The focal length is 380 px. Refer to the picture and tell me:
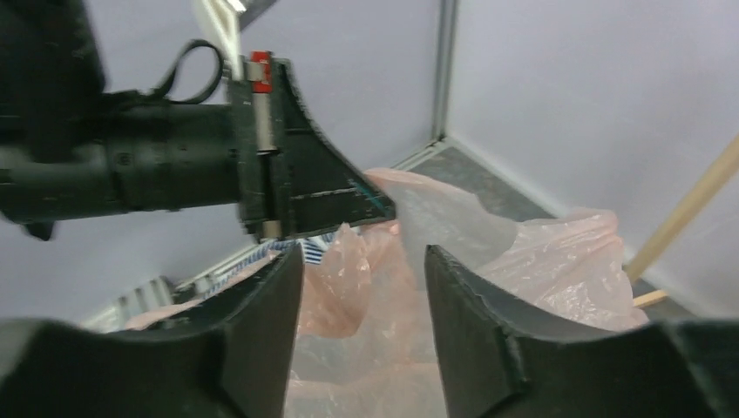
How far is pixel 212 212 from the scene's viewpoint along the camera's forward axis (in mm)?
717

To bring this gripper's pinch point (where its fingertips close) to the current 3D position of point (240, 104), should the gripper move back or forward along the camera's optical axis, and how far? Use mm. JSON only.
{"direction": "forward", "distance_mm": 34}

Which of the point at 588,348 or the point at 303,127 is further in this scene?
the point at 303,127

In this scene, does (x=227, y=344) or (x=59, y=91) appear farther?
(x=59, y=91)

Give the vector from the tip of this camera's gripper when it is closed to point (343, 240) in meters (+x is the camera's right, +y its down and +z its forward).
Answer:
(-0.014, 0.003, 0.090)

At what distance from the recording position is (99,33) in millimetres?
462

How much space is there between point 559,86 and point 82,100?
2.286 feet

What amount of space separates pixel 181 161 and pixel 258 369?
0.132m

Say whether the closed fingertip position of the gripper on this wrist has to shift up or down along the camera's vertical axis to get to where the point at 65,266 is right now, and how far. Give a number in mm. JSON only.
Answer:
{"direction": "down", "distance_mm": 77}

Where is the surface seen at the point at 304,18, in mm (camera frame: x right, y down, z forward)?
(-101, -309, 603)

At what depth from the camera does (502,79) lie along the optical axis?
747 mm

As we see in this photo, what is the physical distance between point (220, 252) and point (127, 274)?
17.1 cm

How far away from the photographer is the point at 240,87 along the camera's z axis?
0.599 ft

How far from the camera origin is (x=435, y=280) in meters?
0.129

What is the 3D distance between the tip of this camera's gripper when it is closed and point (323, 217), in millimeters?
87

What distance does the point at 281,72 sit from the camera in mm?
202

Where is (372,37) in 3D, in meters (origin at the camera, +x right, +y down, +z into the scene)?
(0.009, -0.322, 0.701)

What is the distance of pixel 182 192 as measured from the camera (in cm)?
19.2

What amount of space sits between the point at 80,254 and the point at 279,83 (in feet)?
2.024

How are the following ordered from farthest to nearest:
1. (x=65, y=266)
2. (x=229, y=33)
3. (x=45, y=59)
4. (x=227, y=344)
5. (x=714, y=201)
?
(x=65, y=266) > (x=714, y=201) > (x=229, y=33) > (x=45, y=59) > (x=227, y=344)

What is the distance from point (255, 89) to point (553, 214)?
734 millimetres

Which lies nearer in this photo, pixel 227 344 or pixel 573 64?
pixel 227 344

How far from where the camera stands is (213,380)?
0.208 feet

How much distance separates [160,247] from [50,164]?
0.599m

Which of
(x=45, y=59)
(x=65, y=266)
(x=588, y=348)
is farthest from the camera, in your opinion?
(x=65, y=266)

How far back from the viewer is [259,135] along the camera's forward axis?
19.0 centimetres

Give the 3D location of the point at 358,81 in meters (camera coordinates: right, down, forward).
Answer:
(-0.018, -0.256, 0.746)
